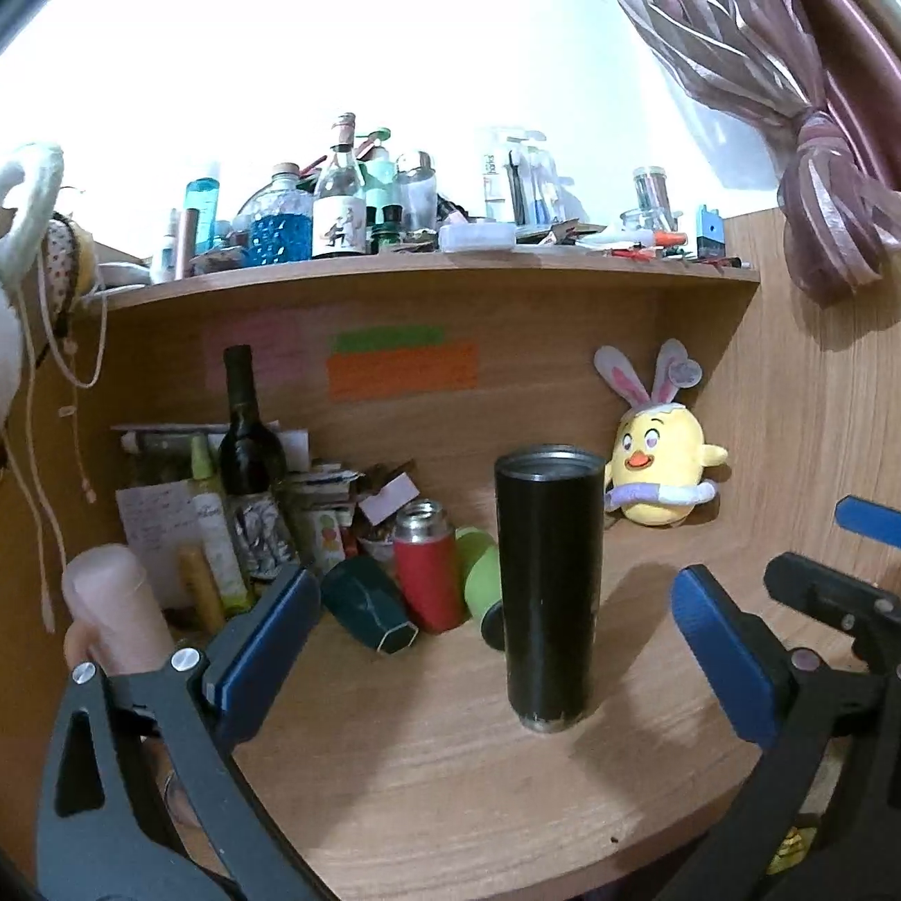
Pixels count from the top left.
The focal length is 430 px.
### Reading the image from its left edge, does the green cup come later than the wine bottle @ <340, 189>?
Yes.

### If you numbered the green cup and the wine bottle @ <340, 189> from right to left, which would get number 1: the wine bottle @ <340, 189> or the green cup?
The green cup.

